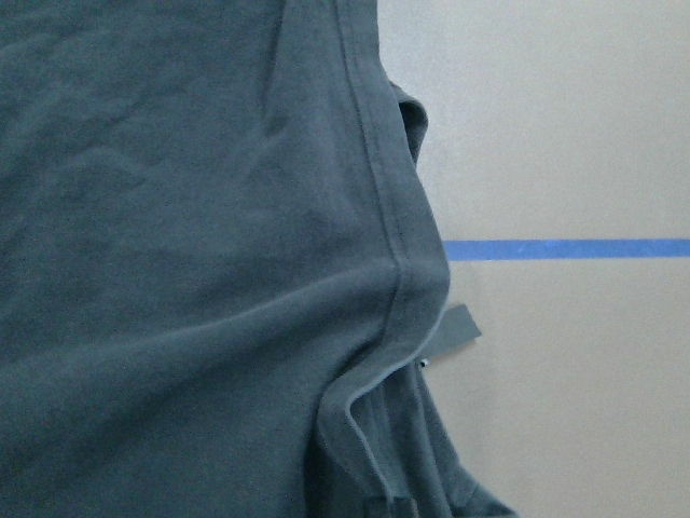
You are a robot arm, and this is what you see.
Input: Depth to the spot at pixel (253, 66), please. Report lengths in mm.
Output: 236 millimetres.
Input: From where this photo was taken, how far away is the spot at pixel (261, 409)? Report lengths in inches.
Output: 7.1 inches.
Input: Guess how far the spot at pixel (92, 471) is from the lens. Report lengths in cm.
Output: 17.1 centimetres.
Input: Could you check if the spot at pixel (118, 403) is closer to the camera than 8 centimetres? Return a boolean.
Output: False
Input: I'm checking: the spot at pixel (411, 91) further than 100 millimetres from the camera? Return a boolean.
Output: True
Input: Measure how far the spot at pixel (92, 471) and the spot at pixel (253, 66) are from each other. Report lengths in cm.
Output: 18.2 centimetres.
